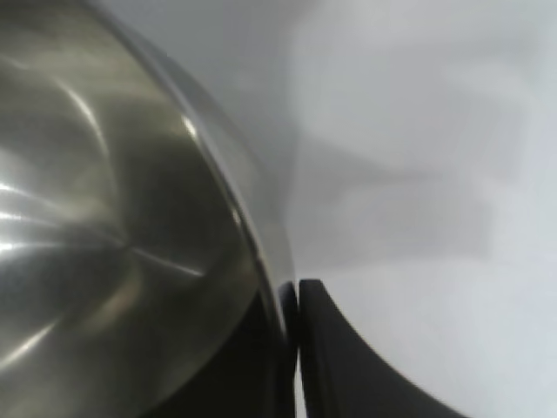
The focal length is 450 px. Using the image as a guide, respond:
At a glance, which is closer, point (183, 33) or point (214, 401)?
point (214, 401)

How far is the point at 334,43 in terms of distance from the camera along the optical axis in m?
0.168

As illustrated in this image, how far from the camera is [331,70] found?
0.554 ft

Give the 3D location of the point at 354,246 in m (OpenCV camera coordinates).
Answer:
(0.028, 0.018, 0.169)

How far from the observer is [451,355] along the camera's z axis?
161mm

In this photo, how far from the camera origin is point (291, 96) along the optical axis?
0.172m

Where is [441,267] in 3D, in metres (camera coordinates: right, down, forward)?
(0.057, 0.024, 0.160)

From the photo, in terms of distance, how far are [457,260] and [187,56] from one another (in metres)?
0.129

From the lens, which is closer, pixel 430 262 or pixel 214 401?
pixel 214 401

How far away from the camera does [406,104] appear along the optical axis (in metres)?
0.161

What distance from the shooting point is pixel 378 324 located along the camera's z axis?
168 mm

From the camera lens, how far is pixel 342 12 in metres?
0.167

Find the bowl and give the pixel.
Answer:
(130,200)

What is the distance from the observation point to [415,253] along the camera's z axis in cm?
16.3

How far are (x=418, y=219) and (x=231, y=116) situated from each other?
0.267ft

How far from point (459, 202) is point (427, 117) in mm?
32

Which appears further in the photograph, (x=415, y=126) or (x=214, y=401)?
(x=415, y=126)
